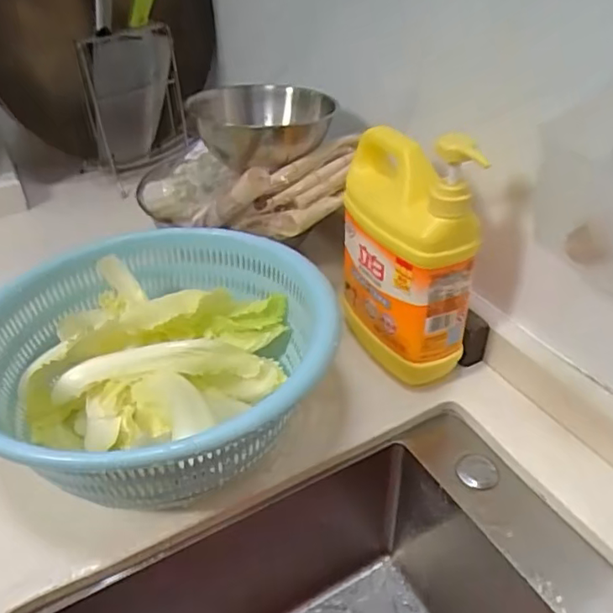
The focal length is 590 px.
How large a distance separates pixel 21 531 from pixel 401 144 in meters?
0.454

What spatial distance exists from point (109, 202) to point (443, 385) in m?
0.635

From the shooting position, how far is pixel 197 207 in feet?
2.302

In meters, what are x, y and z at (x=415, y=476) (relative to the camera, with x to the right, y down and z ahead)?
(0.103, 0.162, 0.560)

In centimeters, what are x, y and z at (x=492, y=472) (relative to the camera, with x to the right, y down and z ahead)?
(16.6, 14.8, 52.4)

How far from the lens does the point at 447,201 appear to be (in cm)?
46.7

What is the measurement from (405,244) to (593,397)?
21.9cm

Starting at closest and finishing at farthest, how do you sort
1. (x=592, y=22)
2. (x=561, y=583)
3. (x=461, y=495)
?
(x=561, y=583) < (x=461, y=495) < (x=592, y=22)

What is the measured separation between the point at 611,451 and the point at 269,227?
15.18 inches

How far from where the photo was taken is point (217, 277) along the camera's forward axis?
61.5 cm

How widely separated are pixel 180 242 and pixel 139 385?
0.165 metres

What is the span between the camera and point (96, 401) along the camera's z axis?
1.673 ft

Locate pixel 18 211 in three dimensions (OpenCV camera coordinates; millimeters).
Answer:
(-452, -149, 921)

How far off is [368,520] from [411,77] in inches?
21.14

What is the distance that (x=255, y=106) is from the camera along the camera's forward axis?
28.82 inches

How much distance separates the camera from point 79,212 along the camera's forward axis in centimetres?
94.4

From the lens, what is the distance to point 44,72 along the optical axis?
90.0cm

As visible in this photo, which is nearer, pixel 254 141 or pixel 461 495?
pixel 461 495

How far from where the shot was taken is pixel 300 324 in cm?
56.2

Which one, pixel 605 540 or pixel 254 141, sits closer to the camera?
pixel 605 540

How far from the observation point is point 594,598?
43.0 cm

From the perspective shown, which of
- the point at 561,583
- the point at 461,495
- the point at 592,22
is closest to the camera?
the point at 561,583

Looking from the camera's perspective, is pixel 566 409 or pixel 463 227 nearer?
pixel 463 227
